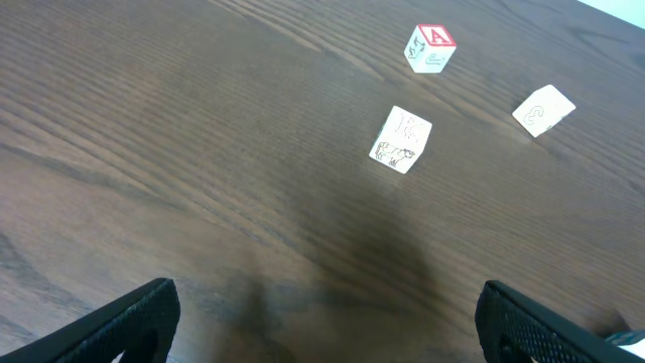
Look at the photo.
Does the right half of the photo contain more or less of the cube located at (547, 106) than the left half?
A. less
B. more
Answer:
B
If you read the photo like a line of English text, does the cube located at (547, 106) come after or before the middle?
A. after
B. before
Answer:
A
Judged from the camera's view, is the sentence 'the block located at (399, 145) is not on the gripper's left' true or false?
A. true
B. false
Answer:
A
